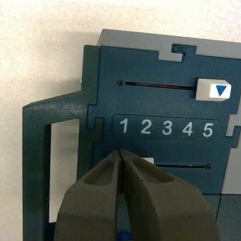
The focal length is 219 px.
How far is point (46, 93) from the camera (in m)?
0.222
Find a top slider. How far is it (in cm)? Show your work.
Location: (213, 90)
Edge pixels: (212, 100), (214, 79)
Apparent size = √((214 − 212)² + (100 − 79)²) = 21 px
True size ≈ 1.3 cm
Distance = focal length × true size ÷ apparent size = 219 × 1.3 ÷ 21 = 13.6 cm
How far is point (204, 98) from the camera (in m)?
0.137
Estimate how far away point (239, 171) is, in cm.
16.2
